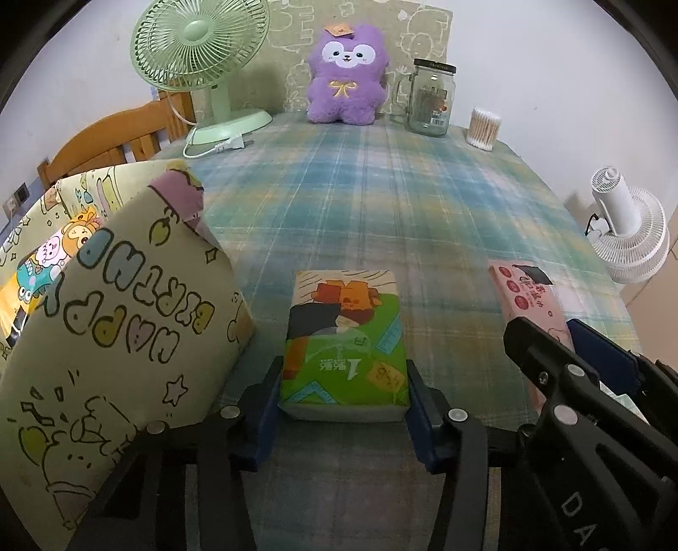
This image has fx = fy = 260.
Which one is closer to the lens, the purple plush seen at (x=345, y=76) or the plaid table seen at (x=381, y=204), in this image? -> The plaid table.
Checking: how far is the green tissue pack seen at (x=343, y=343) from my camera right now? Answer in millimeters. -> Approx. 105mm.
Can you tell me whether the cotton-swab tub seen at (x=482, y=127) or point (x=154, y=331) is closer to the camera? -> Point (x=154, y=331).
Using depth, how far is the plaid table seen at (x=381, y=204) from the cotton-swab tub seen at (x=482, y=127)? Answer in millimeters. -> Approx. 320mm.
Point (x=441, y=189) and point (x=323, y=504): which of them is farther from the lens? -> Point (x=441, y=189).
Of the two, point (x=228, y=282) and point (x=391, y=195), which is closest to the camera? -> Point (x=228, y=282).
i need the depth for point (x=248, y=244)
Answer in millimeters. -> Approx. 180mm.
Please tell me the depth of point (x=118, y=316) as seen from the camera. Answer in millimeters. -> Approx. 50mm.
